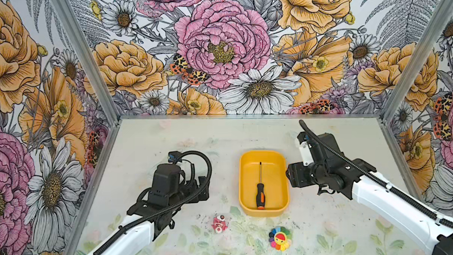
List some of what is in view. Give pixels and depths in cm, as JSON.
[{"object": "small pink toy", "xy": [219, 225], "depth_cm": 88.0}, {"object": "multicolour round toy", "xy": [280, 237], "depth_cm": 88.0}]
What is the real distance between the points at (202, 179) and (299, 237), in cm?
37.2
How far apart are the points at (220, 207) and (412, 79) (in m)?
0.88
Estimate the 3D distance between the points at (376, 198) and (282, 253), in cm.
41.7
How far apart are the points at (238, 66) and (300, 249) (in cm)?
68.1
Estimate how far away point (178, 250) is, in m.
0.88
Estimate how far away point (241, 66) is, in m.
1.09
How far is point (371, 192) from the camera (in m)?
0.55
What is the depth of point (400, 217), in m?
0.51
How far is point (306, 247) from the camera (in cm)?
87.9
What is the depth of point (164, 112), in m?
1.27
